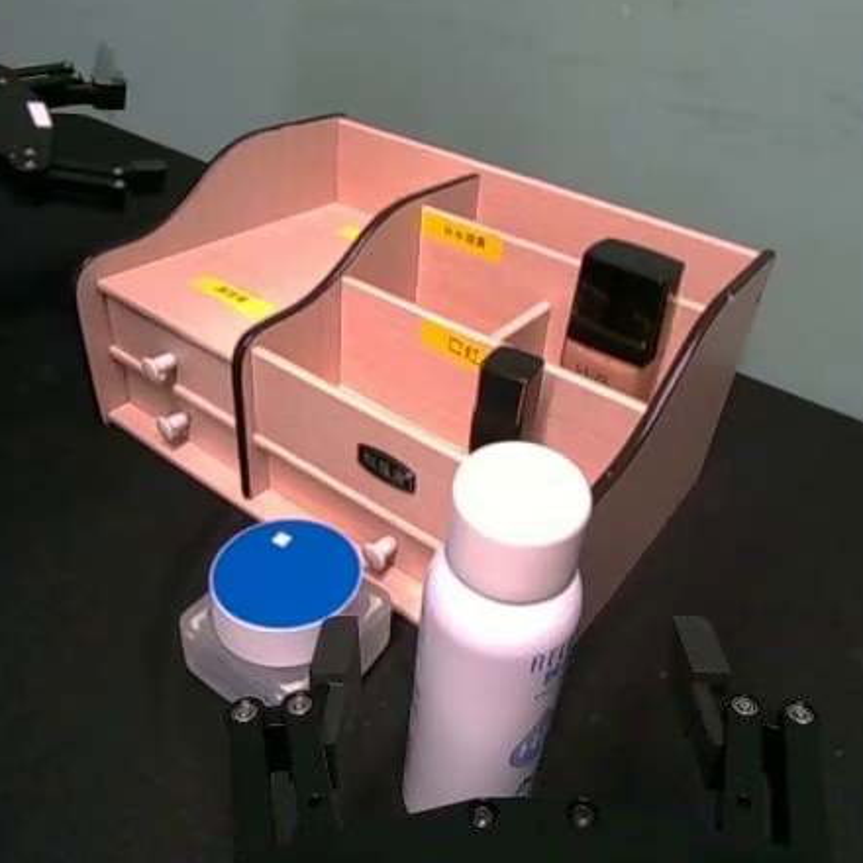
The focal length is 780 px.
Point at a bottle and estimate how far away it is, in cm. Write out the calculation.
Location: (499, 620)
Edge pixels: (420, 621), (572, 639)
Size in pixels = √((572 − 420)² + (639 − 621)²) = 153 px
Physical size ≈ 4.0 cm
Depth = focal length × physical size ÷ size in pixels = 780 × 4.0 ÷ 153 = 20.4 cm
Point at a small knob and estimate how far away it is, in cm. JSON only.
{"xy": [159, 367], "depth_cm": 36.3}
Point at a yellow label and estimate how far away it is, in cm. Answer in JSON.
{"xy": [442, 228], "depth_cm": 39.3}
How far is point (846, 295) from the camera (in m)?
0.49
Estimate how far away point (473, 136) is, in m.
0.60
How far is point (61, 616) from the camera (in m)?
0.31
